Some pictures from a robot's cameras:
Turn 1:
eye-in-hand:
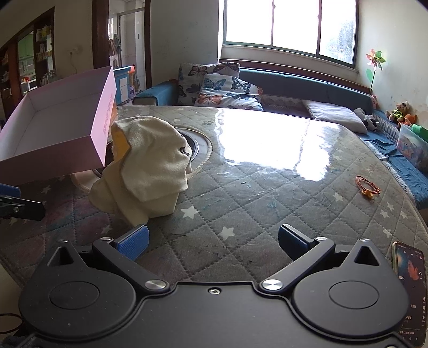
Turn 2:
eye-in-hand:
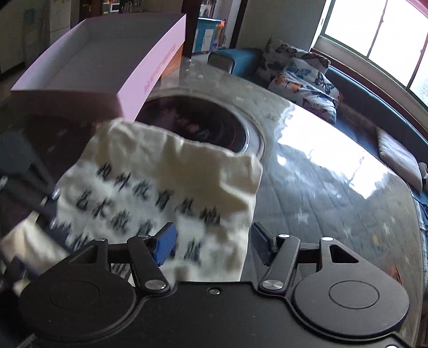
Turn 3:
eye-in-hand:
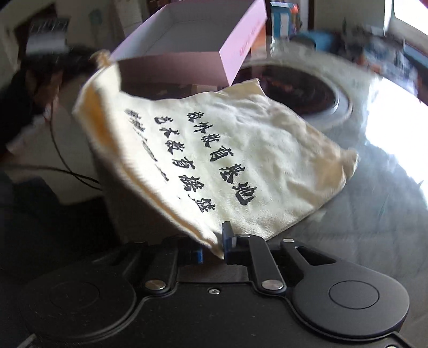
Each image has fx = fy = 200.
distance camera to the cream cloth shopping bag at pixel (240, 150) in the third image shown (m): 0.2
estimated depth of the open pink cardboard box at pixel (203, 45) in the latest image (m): 0.4
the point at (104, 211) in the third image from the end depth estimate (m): 0.2
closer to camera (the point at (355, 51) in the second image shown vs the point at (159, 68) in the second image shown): point at (159, 68) in the second image shown
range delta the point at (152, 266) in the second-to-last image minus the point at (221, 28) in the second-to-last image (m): -2.9
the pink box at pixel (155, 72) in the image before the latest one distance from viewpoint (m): 0.3
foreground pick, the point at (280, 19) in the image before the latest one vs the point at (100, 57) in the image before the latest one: point at (100, 57) in the image before the latest one
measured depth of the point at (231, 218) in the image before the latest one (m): 0.2
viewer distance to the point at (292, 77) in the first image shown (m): 1.8
